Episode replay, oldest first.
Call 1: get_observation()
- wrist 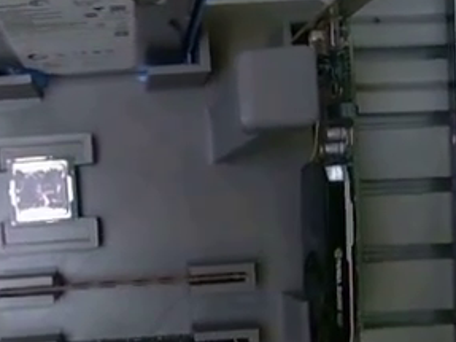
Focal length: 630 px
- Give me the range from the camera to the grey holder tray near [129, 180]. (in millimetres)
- 356mm
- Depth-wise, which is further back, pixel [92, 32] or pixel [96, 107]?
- pixel [96, 107]
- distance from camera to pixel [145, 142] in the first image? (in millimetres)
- 359mm
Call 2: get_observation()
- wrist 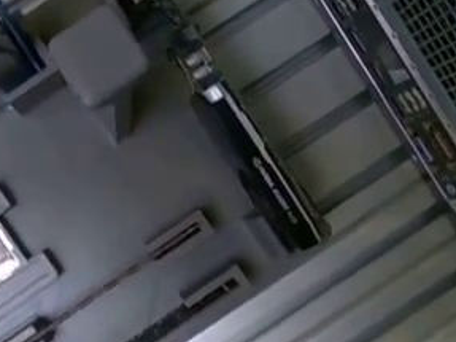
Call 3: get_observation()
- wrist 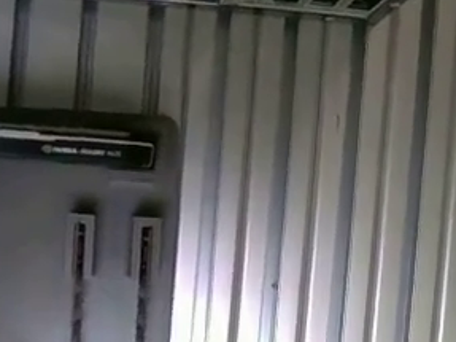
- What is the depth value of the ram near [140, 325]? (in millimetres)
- 352mm
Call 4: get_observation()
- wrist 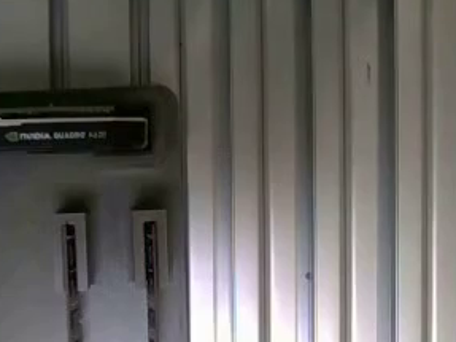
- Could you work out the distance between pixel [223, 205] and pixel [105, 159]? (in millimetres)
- 61mm
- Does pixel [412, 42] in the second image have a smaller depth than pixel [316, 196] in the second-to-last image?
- yep
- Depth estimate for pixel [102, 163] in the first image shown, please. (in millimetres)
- 355mm
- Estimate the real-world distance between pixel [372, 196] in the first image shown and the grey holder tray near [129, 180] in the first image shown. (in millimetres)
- 144mm
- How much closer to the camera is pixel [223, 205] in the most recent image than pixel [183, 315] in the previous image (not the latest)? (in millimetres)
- 56mm
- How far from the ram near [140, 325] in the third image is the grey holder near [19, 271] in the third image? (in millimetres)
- 76mm
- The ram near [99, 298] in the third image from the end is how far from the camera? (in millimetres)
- 349mm
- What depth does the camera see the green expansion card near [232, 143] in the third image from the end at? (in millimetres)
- 298mm
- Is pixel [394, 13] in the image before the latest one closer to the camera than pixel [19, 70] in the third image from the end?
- nope
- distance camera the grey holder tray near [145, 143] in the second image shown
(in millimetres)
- 358mm
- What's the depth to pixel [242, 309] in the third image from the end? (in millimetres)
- 368mm
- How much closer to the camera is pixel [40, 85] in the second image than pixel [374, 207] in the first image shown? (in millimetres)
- 62mm
